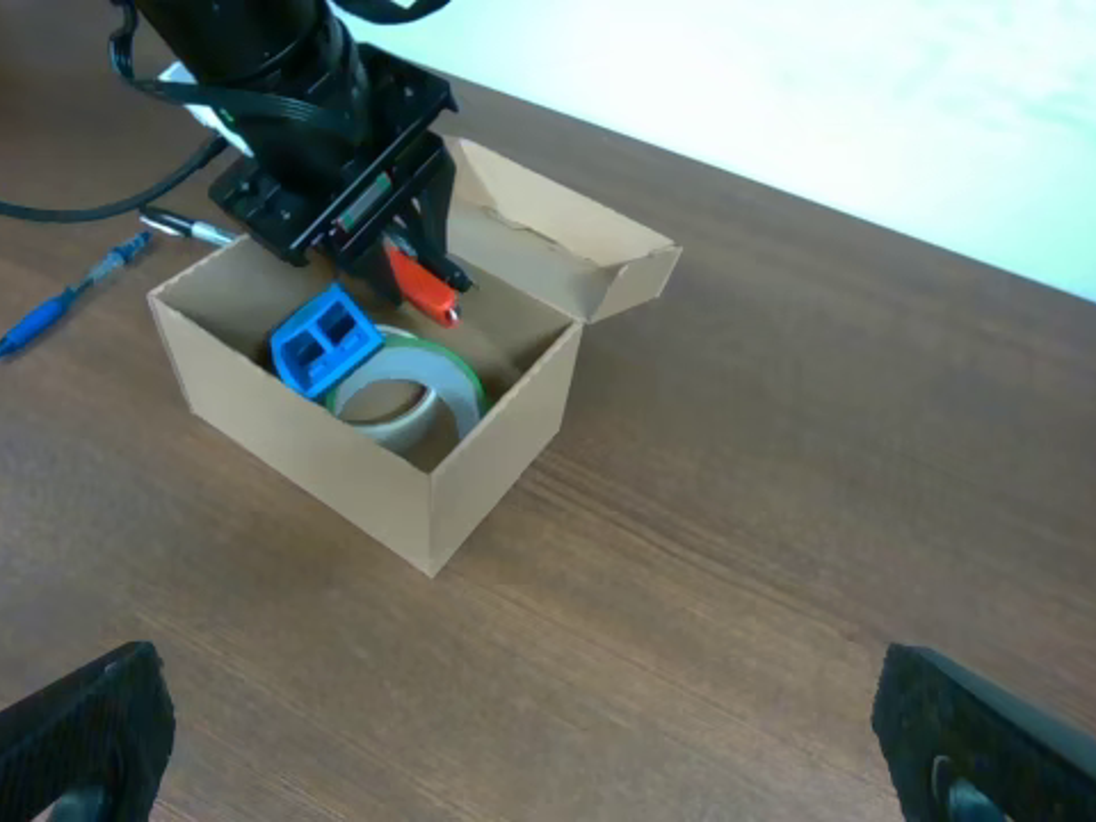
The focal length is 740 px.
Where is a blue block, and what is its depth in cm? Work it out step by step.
Position in the image: (325, 339)
Edges: (282, 376), (360, 310)
Size in the image = √((360 − 282)² + (376 − 310)²) = 102 px
Actual size ≈ 5.4 cm
Distance = focal length × actual size / size in the image = 740 × 5.4 / 102 = 39.2 cm
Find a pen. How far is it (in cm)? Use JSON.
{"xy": [46, 316], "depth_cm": 49.3}
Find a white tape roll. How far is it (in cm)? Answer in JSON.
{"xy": [412, 361], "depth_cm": 42.0}
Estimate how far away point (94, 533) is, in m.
0.410
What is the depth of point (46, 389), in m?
0.467
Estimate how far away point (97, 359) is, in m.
0.486
